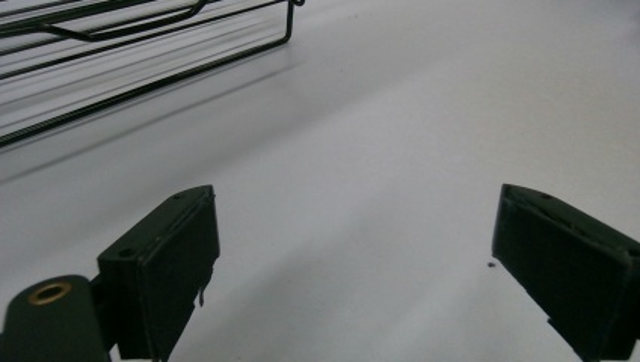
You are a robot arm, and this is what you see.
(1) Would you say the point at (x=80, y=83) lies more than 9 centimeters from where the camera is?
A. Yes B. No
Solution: A
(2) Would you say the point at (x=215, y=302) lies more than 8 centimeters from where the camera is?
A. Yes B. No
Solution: A
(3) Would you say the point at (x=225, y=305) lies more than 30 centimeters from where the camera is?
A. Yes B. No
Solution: B
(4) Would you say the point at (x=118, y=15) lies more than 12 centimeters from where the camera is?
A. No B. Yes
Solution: B
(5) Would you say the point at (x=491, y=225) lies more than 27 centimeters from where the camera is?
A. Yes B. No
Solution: B
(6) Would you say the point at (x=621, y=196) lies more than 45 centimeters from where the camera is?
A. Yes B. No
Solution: B
